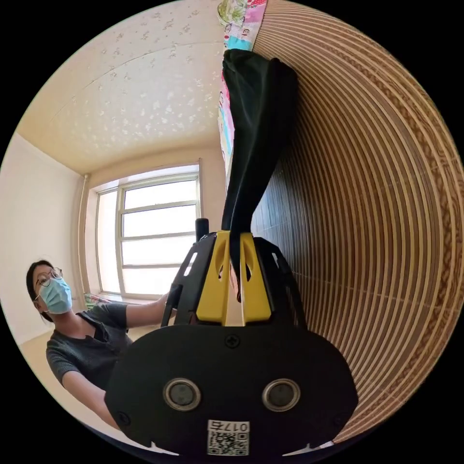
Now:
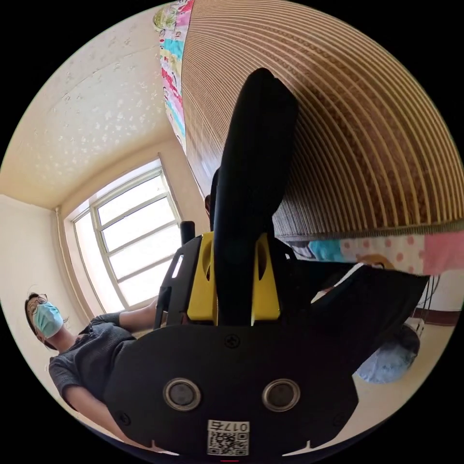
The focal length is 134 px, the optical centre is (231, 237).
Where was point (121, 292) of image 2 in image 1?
[122, 277]
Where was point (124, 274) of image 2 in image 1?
[132, 263]
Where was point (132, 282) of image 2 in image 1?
[137, 272]
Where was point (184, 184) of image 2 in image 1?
[215, 199]
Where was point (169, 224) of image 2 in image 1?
[189, 232]
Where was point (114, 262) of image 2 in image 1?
[125, 248]
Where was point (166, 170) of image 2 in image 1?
[202, 179]
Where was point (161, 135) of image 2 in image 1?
[207, 141]
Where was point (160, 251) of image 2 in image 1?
[173, 254]
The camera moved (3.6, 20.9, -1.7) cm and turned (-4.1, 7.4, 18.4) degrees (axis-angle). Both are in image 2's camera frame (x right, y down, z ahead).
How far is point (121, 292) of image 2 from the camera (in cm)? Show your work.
In image 1: (122, 277)
Lens distortion: too large to triangulate
Depth by eye ≈ 155.8 cm
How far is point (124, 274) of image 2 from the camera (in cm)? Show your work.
In image 1: (132, 263)
Lens distortion: too large to triangulate
Depth by eye ≈ 160.8 cm
